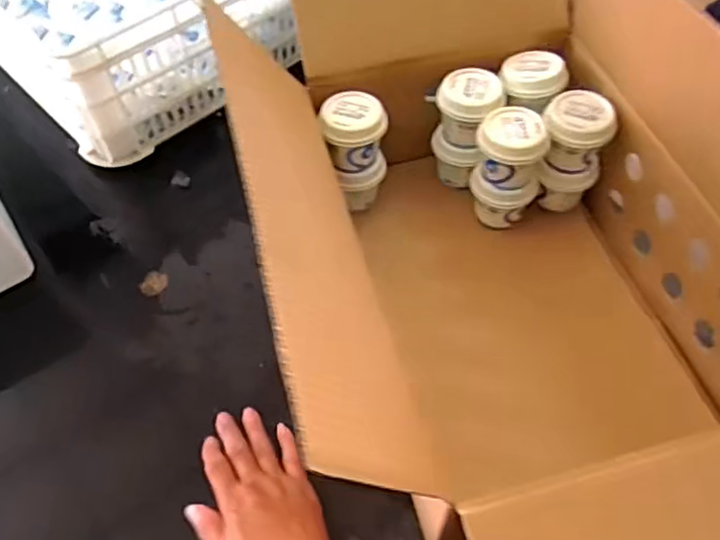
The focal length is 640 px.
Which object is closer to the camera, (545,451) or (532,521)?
(532,521)

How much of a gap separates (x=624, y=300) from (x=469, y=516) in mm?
322

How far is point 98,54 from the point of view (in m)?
0.696

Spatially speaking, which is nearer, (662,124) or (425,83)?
(662,124)

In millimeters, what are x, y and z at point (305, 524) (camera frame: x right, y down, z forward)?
(-45, 210, 528)

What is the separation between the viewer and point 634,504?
428 mm

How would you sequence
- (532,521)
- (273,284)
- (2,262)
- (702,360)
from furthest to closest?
(2,262)
(702,360)
(532,521)
(273,284)

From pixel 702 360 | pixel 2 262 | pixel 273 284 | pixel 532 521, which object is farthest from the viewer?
pixel 2 262

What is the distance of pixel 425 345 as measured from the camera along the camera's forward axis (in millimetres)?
671

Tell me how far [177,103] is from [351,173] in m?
0.280

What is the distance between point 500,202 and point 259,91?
307mm

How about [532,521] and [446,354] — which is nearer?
[532,521]

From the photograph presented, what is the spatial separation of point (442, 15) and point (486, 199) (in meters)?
0.212

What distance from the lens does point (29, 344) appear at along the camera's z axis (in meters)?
0.835

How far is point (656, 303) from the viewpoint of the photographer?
660mm

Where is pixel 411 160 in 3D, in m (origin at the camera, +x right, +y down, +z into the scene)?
(0.063, -0.132, 0.779)

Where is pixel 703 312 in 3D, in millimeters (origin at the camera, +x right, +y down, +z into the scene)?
(319, 40, 603)

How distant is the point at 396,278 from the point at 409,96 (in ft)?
0.693

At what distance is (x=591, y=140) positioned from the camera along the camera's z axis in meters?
0.646

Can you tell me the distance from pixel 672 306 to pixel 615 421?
128mm

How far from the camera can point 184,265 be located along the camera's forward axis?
730 mm

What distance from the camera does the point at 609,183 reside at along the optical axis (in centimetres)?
71.3

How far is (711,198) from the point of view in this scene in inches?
23.19
